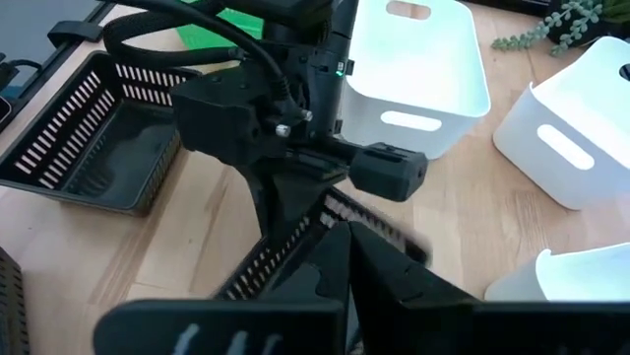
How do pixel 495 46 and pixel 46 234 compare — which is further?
pixel 495 46

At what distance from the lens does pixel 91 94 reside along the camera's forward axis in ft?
0.991

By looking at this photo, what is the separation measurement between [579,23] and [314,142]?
486 millimetres

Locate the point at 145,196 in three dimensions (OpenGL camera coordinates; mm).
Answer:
(-135, -14, -250)

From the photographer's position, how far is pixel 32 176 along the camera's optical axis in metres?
0.254

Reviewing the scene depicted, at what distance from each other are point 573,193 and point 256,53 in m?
0.341

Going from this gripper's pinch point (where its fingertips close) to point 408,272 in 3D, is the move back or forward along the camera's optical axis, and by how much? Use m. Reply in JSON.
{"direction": "back", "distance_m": 0.040}

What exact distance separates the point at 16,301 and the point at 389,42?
446 mm

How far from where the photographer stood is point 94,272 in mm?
252

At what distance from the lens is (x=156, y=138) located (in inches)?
12.55

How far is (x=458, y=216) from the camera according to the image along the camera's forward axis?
1.036 ft

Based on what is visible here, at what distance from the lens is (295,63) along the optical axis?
16.8cm

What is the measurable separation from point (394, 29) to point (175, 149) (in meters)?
0.300

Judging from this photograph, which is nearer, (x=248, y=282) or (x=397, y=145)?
(x=248, y=282)

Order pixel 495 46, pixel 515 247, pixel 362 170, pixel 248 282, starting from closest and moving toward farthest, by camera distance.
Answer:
pixel 362 170 → pixel 248 282 → pixel 515 247 → pixel 495 46

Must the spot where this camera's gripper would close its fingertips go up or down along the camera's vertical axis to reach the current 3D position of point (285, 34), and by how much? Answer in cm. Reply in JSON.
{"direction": "up", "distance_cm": 9.7}

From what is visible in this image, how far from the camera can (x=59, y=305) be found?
23.8 cm

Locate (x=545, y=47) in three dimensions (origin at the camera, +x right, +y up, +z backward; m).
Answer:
(0.352, 0.201, -0.483)

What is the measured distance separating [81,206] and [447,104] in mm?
394

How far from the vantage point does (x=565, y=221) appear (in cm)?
32.8

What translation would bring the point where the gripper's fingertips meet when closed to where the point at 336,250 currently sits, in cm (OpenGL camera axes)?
(-0.6, 0.0, 2.9)

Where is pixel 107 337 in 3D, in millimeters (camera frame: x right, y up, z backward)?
(-24, -18, -36)

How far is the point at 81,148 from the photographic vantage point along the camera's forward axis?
0.297 metres

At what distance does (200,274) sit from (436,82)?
347mm

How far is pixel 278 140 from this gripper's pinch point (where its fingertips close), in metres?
0.076

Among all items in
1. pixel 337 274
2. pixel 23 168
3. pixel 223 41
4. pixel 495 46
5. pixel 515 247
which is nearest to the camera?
pixel 337 274

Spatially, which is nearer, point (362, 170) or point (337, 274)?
point (337, 274)
